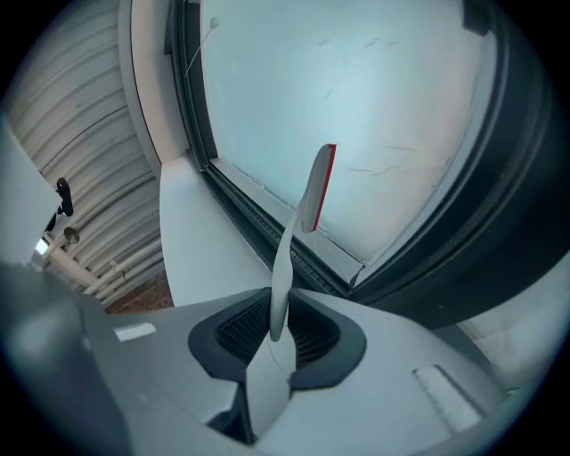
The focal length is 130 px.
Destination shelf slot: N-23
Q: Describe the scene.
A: A fisheye view shows a grey and black gripper with a thin, pale piece sticking up from its middle. Behind it is a large pale panel in a dark frame. A ridged, light-coloured surface curves along the left side.
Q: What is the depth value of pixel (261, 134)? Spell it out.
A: Ten inches
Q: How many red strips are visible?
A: There is one red strip.
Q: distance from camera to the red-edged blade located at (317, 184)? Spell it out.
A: Five inches
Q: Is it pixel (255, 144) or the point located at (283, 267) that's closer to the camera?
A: The point located at (283, 267)
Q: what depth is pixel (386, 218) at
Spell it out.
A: Five inches
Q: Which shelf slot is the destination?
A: The destination shelf slot is N-23.
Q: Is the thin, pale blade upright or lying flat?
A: The thin, pale blade is upright.
